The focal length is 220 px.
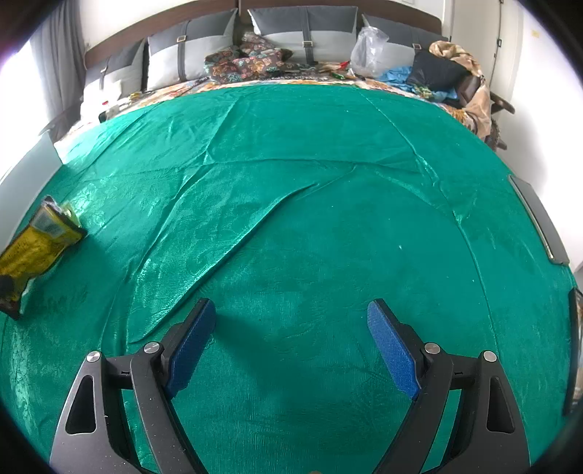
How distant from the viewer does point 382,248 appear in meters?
0.144

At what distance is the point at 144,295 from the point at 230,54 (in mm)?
1194

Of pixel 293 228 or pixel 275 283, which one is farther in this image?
pixel 293 228

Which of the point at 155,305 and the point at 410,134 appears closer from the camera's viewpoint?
the point at 155,305

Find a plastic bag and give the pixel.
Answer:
(368,47)

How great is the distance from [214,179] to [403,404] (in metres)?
0.221

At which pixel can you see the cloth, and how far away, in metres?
(310,204), 0.171 metres

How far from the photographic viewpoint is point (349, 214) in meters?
0.164

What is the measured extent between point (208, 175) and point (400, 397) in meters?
0.227

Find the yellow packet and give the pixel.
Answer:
[36, 244]

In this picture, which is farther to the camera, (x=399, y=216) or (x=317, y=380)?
(x=399, y=216)

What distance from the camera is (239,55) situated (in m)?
0.830

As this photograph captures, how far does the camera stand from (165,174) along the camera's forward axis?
20.7cm

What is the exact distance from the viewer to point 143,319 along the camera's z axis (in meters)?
0.114

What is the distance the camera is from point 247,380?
9.7 cm

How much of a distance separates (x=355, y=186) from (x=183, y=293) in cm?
15.7

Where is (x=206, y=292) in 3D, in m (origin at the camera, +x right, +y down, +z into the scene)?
(-0.049, 0.030, 0.127)

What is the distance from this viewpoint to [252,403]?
0.089 metres

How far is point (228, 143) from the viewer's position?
0.237 m

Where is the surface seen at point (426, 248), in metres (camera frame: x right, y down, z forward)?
(0.101, 0.004, 0.144)
